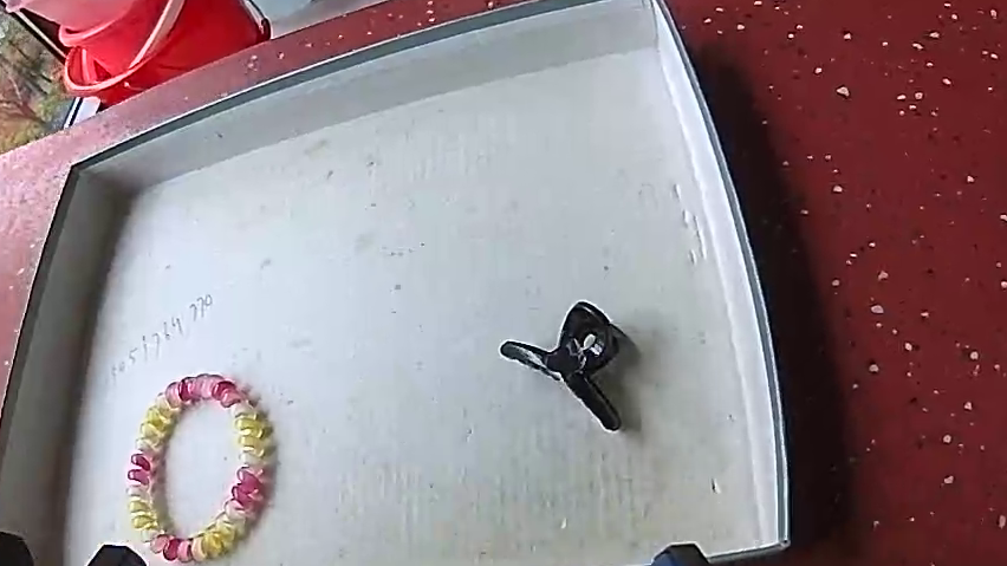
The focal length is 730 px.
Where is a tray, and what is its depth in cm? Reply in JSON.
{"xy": [339, 236], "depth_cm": 28.3}
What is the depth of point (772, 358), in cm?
16.5
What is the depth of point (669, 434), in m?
0.20
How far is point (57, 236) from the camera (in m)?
0.32
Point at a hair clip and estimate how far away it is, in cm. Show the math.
Location: (589, 338)
Opposite edges: (563, 382), (608, 320)
Apparent size = sqrt((608 - 563)^2 + (382 - 320)^2) = 77 px
Actual size ≈ 2.3 cm
Depth = focal length * actual size / apparent size = 730 * 2.3 / 77 = 21.8 cm
